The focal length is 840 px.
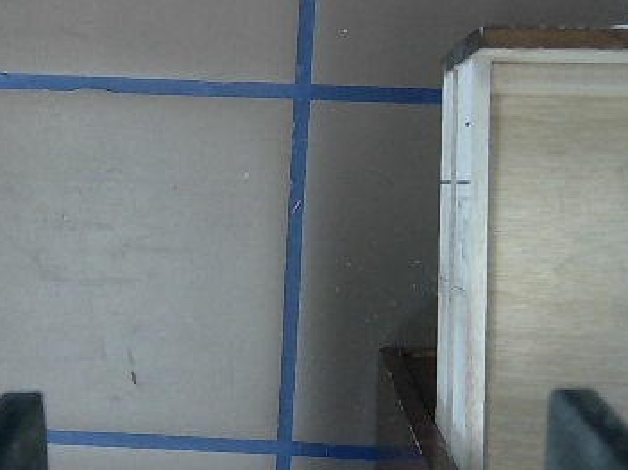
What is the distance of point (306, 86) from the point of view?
518 millimetres

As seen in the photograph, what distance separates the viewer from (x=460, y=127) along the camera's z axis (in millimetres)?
400

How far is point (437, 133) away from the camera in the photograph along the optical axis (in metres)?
0.53

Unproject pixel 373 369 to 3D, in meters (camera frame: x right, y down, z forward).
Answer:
(0.037, 0.087, 0.552)

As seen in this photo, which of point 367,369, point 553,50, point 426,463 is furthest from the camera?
point 367,369

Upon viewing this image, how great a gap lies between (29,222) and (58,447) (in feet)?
0.50

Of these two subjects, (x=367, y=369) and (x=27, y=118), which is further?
(x=367, y=369)

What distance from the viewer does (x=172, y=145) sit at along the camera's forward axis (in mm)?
520

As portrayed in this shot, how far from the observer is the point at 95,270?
0.53 metres

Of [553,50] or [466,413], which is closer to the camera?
[553,50]

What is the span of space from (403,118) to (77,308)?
0.24m

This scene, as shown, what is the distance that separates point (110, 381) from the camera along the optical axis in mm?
544

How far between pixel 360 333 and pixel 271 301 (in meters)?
0.06

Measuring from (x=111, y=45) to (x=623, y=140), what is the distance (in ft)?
0.97

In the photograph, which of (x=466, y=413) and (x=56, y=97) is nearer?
(x=466, y=413)

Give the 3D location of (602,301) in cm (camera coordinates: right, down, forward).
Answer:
(14.2, 3.2, 43.0)

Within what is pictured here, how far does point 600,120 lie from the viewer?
423 millimetres

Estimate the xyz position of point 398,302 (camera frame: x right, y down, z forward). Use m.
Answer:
(0.053, 0.043, 0.545)

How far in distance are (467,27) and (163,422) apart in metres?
0.32

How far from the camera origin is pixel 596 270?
0.43m

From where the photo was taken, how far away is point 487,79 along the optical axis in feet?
1.24

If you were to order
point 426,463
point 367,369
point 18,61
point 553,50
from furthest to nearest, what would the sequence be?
point 367,369 > point 18,61 > point 426,463 > point 553,50

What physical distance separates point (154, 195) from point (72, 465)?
0.19m
